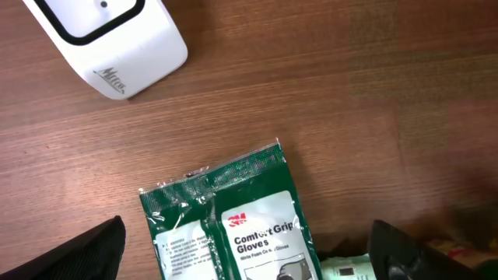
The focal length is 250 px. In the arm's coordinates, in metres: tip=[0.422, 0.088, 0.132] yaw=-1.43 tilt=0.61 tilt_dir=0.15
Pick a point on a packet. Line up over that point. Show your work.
Packet: pixel (229, 226)
Where the gripper would land: (247, 207)
Offset right in the image ≈ -0.015 m
Offset up in the image ≈ -0.016 m
Image right, in the arm's axes = (cos(yaw), sin(yaw)) = (cos(-1.43), sin(-1.43)) = (0.140, -0.990)
Image up, in the arm's axes = (-sin(yaw), cos(yaw)) = (0.990, 0.140)
Move = offset right * image right + offset up * image up = -0.015 * (0.140, -0.990) + (-0.016) * (0.990, 0.140) = (-0.018, 0.013) m
New position = tip + move = (0.422, 0.088) + (-0.018, 0.013) = (0.404, 0.101) m
Length of the move = sqrt((-0.018)^2 + 0.013^2) = 0.022 m
Lined up before the move (within 0.02 m)? 0.022 >= 0.02, so no
